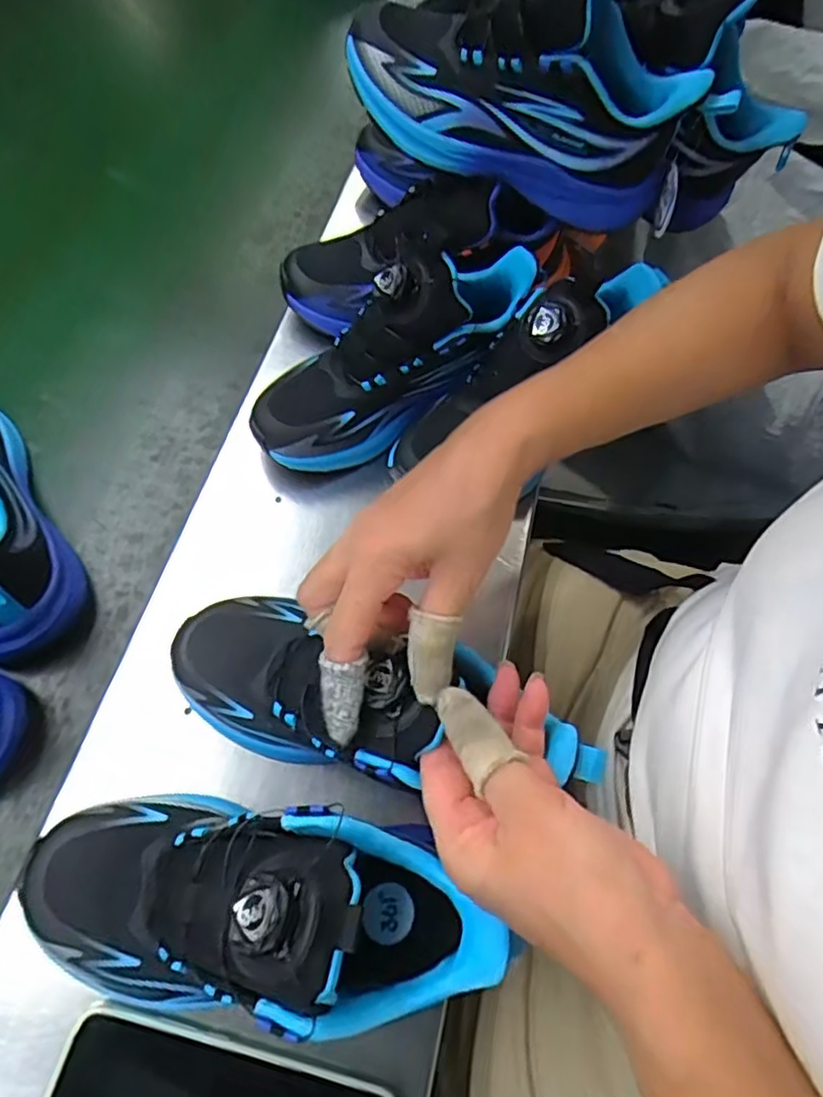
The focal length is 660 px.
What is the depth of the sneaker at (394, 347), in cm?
45.4
